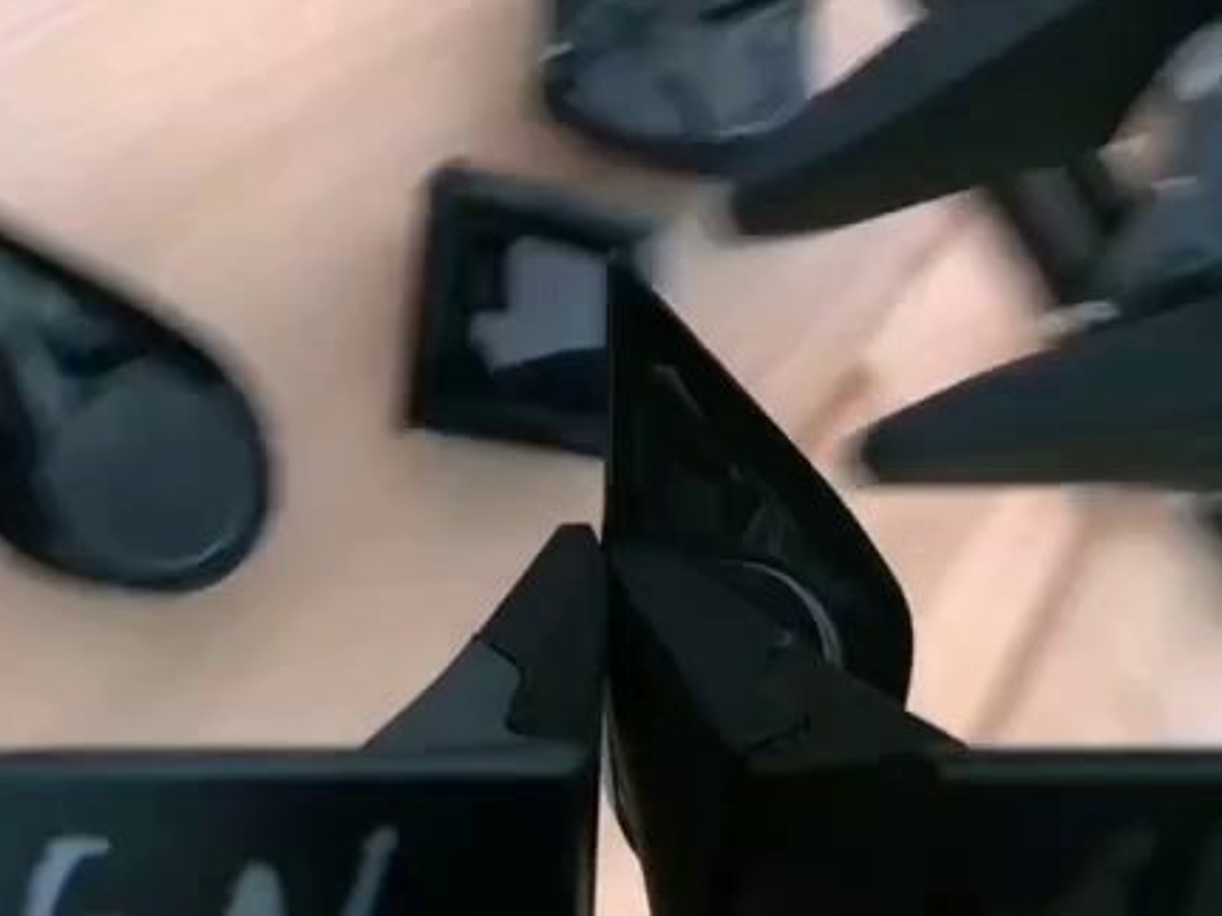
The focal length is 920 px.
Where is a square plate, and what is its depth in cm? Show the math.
Position in the image: (514, 344)
Opposite edges: (498, 439), (540, 187)
Size in pixels = √((540 - 498)² + (439 - 187)²) = 255 px
Actual size ≈ 6.4 cm
Distance = focal length × actual size / size in pixels = 920 × 6.4 / 255 = 23.1 cm
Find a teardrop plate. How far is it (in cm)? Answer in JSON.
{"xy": [75, 421], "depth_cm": 17.8}
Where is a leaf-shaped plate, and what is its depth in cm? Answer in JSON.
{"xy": [673, 52], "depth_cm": 25.0}
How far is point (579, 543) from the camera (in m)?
0.101
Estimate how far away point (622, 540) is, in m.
0.101
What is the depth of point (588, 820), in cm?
3.8
